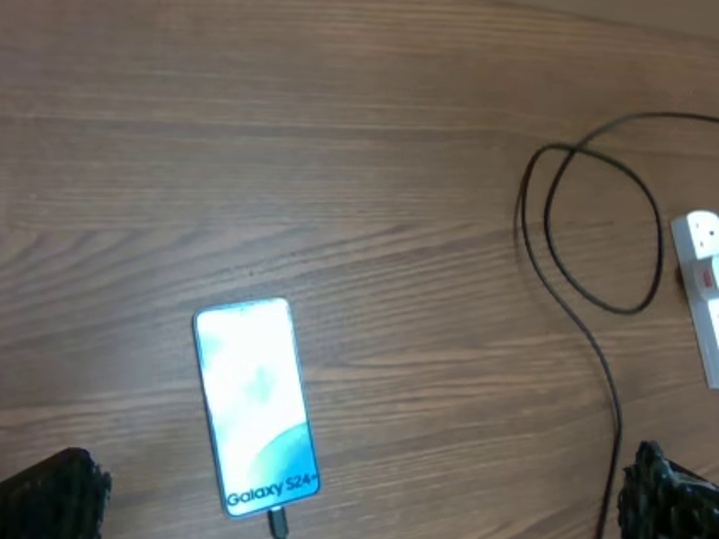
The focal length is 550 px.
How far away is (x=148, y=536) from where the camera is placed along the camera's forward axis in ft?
1.273

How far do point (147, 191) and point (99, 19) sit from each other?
148mm

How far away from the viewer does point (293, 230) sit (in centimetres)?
47.7

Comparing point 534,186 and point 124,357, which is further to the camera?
point 534,186

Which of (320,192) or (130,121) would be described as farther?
(320,192)

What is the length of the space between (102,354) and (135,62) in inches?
9.34

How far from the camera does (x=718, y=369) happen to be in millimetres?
615

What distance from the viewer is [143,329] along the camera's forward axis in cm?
41.6

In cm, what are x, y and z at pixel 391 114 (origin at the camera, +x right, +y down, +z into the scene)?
(3.2, -14.9, 53.8)

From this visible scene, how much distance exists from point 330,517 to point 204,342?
172 millimetres

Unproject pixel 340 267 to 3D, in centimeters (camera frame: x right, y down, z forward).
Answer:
(-1.6, -0.1, 48.5)

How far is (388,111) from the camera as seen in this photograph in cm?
53.9

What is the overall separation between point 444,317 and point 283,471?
0.654ft

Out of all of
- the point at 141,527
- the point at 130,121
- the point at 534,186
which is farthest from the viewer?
the point at 534,186

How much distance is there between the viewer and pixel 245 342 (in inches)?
17.04

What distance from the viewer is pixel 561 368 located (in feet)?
1.811

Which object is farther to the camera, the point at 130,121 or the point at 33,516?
the point at 130,121

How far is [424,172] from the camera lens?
53.9 centimetres

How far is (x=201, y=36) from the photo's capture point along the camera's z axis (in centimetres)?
48.2

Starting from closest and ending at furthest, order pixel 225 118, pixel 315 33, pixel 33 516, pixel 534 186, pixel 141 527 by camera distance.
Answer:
pixel 33 516
pixel 141 527
pixel 225 118
pixel 315 33
pixel 534 186

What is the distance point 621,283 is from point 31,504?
62.7 cm

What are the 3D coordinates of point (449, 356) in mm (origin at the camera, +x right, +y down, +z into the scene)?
(83, 80, 507)

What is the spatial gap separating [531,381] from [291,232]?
0.273 meters
